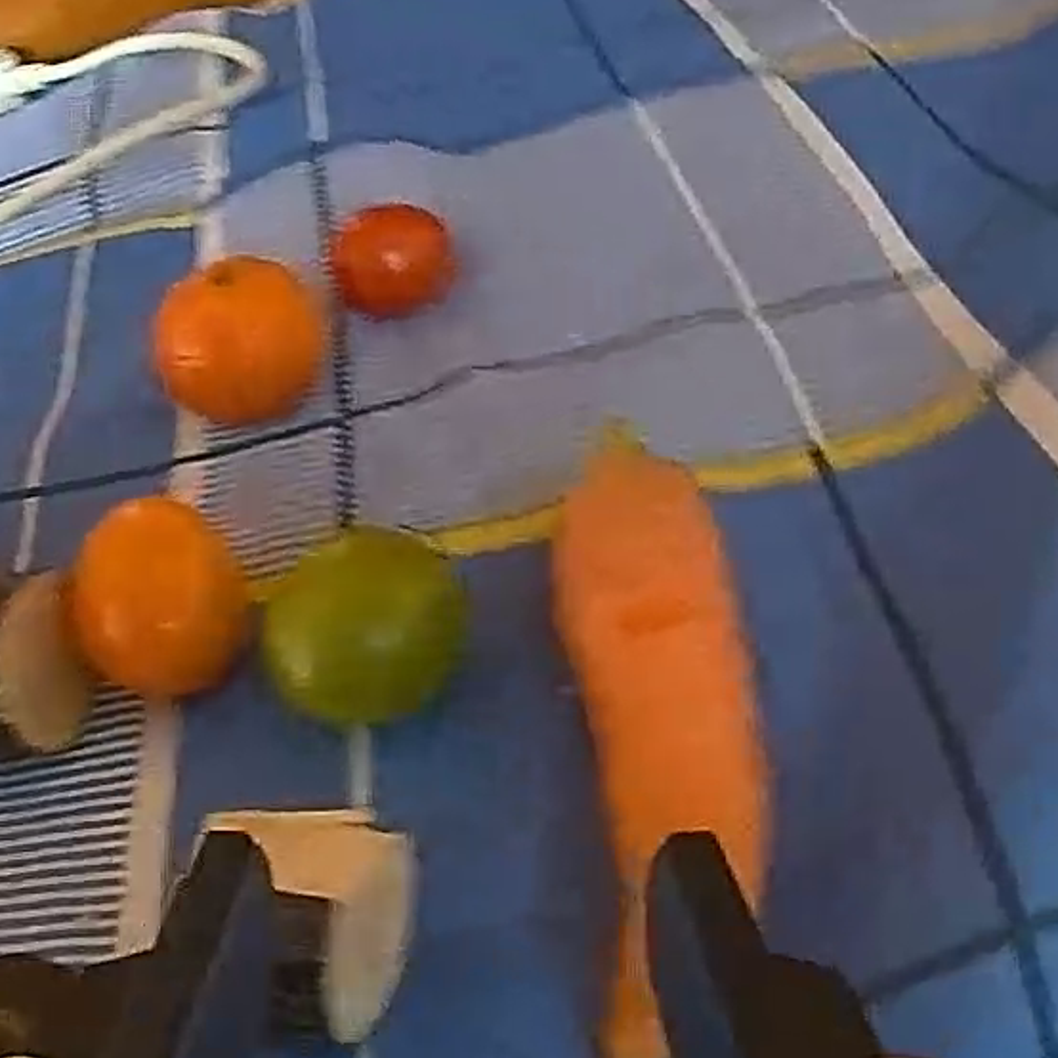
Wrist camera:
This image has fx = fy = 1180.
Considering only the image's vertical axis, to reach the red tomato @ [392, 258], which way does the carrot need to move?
up
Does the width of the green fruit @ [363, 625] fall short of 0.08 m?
Yep.
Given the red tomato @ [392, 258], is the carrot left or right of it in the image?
right
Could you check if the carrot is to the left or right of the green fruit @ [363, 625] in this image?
right
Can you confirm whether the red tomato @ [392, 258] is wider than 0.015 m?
Yep.
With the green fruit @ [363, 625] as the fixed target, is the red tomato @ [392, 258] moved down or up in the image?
down
